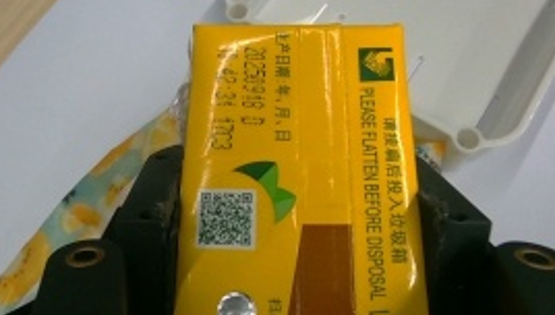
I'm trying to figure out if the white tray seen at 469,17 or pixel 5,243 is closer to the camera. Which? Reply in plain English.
The white tray seen at 469,17 and pixel 5,243 differ in depth, and the closer of them is pixel 5,243.
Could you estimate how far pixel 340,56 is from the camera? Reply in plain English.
Looking through the camera, pixel 340,56 is about 9 cm away.
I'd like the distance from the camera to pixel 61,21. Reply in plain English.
Pixel 61,21 appears at a camera distance of 34 cm.
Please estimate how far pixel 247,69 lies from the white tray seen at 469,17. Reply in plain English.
The 3D distance between pixel 247,69 and the white tray seen at 469,17 comes to 30 cm.
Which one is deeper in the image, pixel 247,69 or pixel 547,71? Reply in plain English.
In this photo, of pixel 547,71 and pixel 247,69, the more distant one is pixel 547,71.
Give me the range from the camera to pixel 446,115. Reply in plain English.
From where the picture was taken, pixel 446,115 is about 31 cm away.
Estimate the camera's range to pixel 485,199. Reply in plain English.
The camera is separated from pixel 485,199 by 29 cm.
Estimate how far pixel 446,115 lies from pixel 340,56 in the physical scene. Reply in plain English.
The 3D distance between pixel 340,56 and pixel 446,115 comes to 24 cm.
